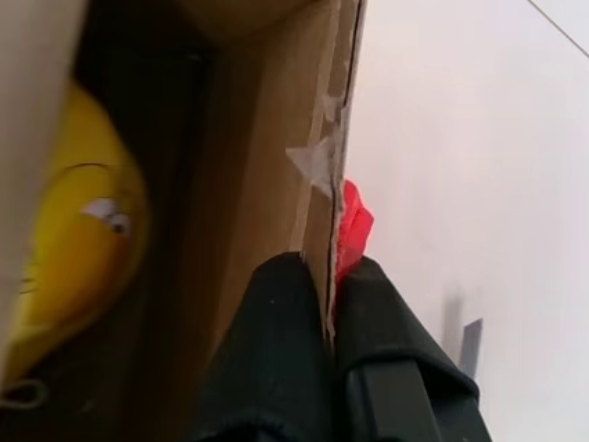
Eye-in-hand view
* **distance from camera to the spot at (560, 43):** 29.5 centimetres.
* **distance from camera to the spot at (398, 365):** 6.2 centimetres.
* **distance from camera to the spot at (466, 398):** 6.5 centimetres.
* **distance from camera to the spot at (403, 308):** 7.2 centimetres.
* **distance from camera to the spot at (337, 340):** 6.8 centimetres.
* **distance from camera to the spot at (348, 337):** 6.6 centimetres.
